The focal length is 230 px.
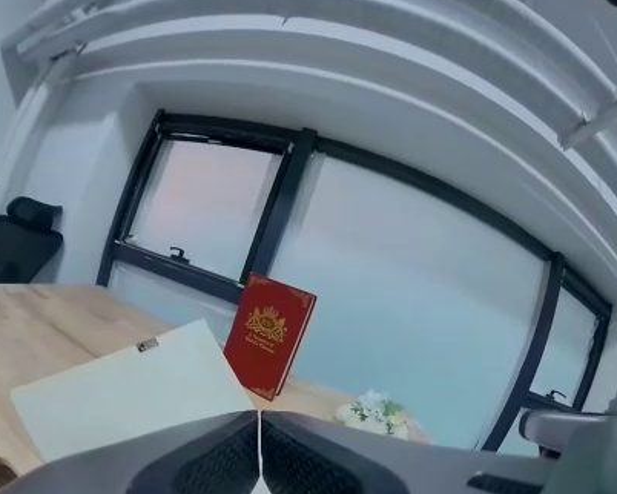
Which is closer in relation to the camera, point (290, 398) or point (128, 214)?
point (290, 398)

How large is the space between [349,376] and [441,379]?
0.515 meters

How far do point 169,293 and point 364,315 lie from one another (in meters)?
1.021

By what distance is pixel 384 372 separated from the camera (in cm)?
105.5

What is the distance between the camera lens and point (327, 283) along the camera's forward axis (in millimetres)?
1130

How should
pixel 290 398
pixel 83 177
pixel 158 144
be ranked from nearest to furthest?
pixel 290 398, pixel 83 177, pixel 158 144

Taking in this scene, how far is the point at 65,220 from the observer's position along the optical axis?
79.6 centimetres

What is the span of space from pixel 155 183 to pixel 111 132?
0.381m

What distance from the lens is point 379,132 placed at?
3.517 ft

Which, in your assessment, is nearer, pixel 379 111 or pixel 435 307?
pixel 379 111

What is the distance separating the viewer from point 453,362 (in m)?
1.080

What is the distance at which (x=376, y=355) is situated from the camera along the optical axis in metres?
1.070

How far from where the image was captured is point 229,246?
1.136 meters

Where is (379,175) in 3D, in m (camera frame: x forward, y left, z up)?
(1.248, -0.376, 0.378)

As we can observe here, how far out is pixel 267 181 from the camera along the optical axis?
47.19 inches

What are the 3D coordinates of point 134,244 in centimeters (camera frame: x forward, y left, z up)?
(110.7, 98.1, 5.5)

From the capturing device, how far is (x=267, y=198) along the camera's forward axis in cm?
112.9

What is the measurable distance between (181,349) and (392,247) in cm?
110.1

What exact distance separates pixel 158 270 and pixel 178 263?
128 millimetres

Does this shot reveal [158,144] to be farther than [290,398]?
Yes

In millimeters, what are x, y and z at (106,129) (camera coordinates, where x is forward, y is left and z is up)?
(883, 962, 663)

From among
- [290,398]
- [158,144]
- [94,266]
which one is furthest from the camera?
[158,144]

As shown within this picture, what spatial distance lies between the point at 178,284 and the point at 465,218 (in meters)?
1.590
